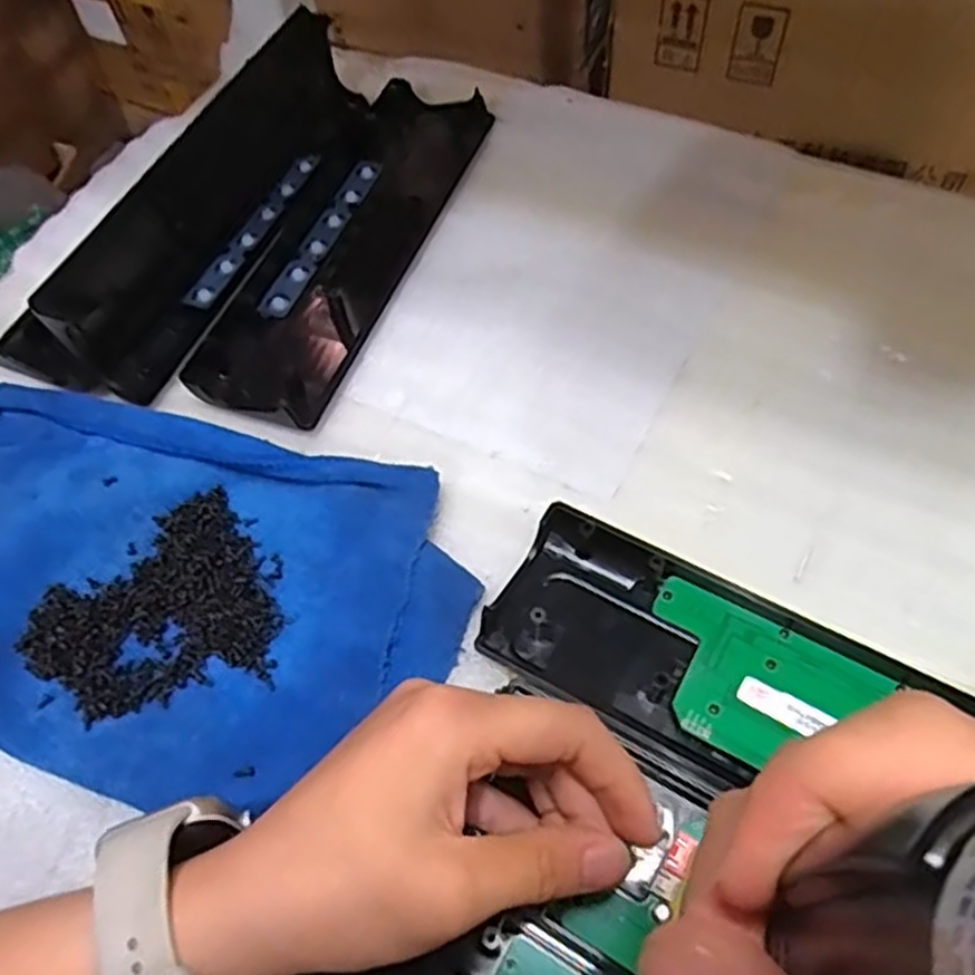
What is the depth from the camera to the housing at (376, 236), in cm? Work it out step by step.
Edges: (478, 90), (261, 416)
Actual size across the view ≈ 21.2 cm
Size in pixels = √((478 − 261)² + (416 − 90)²) = 392 px
Focal length ≈ 810 px
Distance from the camera = focal length × actual size / size in pixels = 810 × 21.2 / 392 = 43.8 cm
